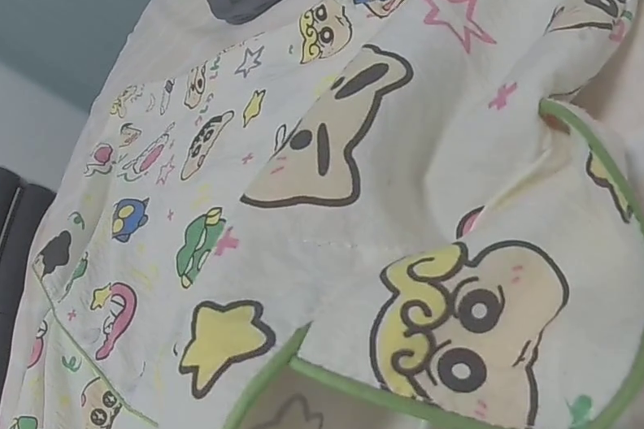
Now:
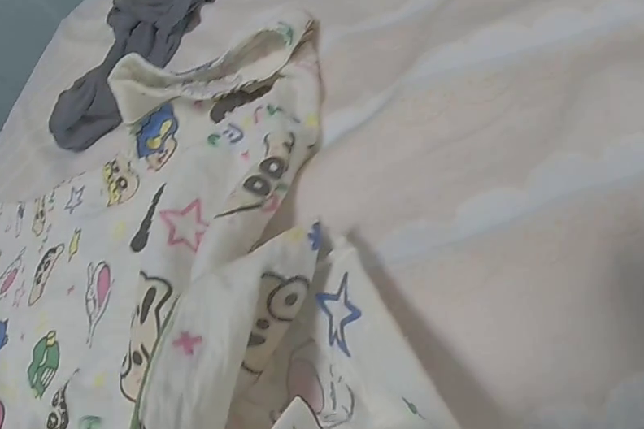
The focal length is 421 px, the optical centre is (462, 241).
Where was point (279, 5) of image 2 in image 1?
out of view
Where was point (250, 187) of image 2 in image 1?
[598, 7]
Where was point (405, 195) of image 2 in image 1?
out of view
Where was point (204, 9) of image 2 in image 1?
out of view
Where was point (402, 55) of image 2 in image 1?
out of view
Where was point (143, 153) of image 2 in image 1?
out of view
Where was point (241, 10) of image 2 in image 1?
out of view
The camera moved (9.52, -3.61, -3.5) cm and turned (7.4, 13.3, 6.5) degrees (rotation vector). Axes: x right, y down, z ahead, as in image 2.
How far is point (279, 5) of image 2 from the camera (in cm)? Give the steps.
Same point in image 1: out of view, so can't triangulate
Depth ~ 27.6 cm
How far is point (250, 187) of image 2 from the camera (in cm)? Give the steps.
Same point in image 1: (598, 7)
Lens distortion: too large to triangulate
Depth ~ 16.6 cm
